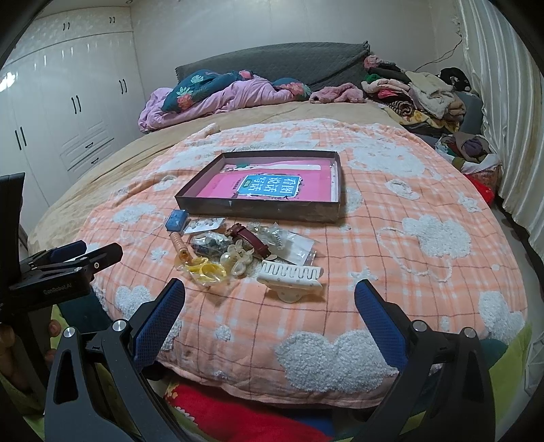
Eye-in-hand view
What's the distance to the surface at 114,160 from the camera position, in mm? Its depth is about 1017 mm.
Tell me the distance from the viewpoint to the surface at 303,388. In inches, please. That's 7.5 in.
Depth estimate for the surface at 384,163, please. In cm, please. Looks like 47.4 cm.
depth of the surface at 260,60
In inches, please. The surface at 260,60 sits about 66.7 in away.
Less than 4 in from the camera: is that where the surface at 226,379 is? no
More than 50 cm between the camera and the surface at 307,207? no
